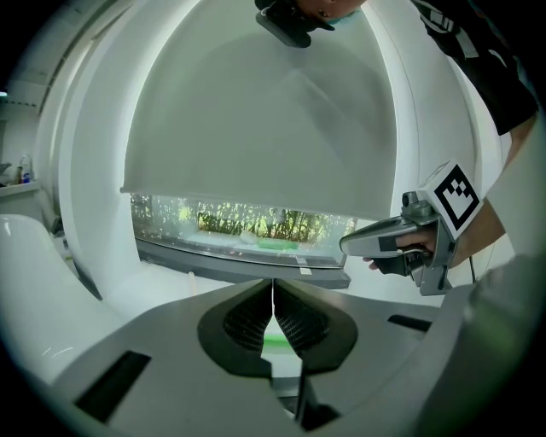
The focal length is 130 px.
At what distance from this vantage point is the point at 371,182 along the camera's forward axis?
10.98 inches

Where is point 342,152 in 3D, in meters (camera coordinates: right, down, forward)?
(0.165, -0.153, 0.265)

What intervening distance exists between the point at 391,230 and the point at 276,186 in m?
0.228

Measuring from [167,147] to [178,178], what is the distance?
94mm

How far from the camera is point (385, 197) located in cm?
28.6

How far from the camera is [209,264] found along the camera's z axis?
0.480m

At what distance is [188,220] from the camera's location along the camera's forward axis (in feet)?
1.942

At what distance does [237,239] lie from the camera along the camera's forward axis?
61.5cm

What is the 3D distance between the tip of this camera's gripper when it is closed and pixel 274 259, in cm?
48.0

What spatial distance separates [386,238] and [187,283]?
22.92 inches

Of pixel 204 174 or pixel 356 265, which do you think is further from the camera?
pixel 356 265

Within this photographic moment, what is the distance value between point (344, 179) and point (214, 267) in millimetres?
529

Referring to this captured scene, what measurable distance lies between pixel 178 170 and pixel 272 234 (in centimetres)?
45.8

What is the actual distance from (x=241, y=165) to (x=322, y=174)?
0.186 m

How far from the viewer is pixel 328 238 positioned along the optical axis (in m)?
0.599

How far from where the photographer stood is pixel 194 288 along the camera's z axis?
1.261 feet

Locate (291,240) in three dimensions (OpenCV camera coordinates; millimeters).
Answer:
(90, 114, 613)

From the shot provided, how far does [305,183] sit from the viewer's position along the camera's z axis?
0.283m

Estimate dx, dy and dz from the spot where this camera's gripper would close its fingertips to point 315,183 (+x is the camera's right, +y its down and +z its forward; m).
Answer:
(0.090, -0.131, 0.173)

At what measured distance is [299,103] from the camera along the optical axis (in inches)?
9.37

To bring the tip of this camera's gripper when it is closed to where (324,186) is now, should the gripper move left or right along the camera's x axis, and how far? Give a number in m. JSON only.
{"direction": "right", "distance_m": 0.113}

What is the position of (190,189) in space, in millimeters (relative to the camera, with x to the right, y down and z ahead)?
(-205, -68, 287)

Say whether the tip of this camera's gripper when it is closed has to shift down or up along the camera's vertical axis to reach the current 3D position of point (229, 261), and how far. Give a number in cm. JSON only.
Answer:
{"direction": "down", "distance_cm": 13.8}

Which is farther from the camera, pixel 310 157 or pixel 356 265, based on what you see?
pixel 356 265
